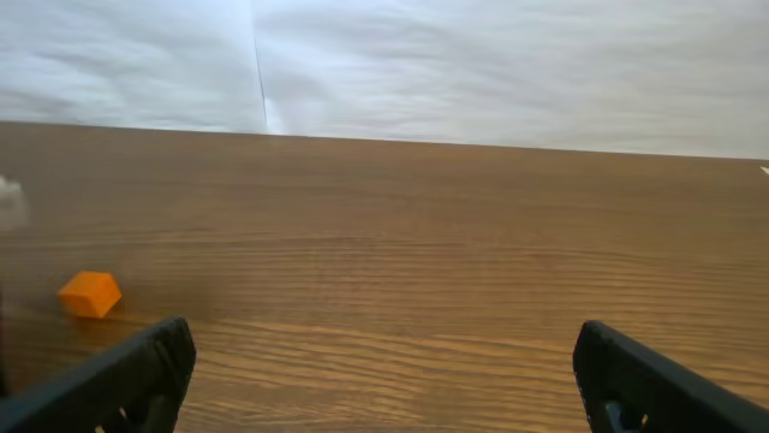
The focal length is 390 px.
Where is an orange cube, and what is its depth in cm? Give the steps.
Position in the image: (89, 295)
Edges: (74, 276), (109, 311)
Apparent span = √((109 - 74)² + (311 - 276)²) = 49 px
True span ≈ 4.0 cm
Distance from the camera = focal length · true span / apparent span = 390 · 4.0 / 49 = 31.8 cm
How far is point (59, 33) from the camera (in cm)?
58.4
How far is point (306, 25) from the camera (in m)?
0.550
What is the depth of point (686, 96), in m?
0.556
